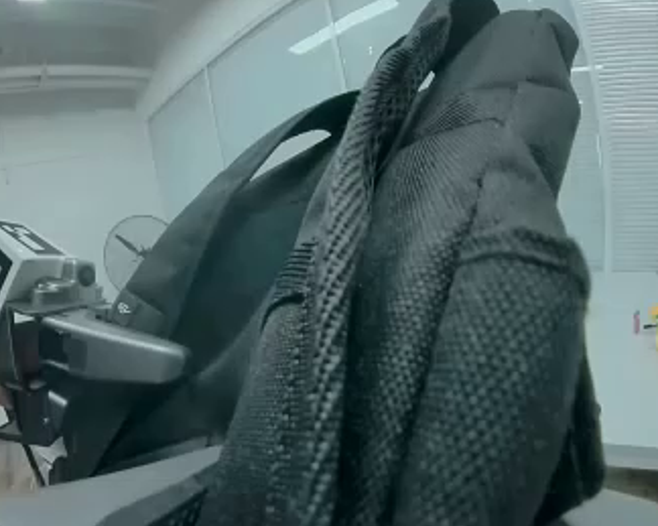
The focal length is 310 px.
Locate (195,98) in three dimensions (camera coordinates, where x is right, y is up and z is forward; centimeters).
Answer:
(-103.2, 130.3, 218.4)

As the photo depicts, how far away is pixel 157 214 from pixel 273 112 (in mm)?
1760

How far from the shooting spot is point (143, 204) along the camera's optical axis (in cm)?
273.9

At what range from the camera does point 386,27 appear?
127.4 cm

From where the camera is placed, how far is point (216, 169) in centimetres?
222.3

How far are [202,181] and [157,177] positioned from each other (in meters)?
0.832

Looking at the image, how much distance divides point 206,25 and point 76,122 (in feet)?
5.142

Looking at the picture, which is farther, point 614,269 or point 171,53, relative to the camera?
point 171,53

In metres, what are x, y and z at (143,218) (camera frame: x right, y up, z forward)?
(-1.644, 0.422, 2.499)

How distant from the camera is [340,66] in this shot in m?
1.462

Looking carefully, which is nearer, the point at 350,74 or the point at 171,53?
the point at 350,74

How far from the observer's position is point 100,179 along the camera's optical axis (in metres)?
2.476

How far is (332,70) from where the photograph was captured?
1.494m

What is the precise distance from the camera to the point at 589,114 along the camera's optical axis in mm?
904

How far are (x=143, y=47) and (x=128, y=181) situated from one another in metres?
1.347

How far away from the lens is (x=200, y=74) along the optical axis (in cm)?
208.7

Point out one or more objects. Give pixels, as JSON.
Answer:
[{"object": "backpack fabric", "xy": [433, 350]}]
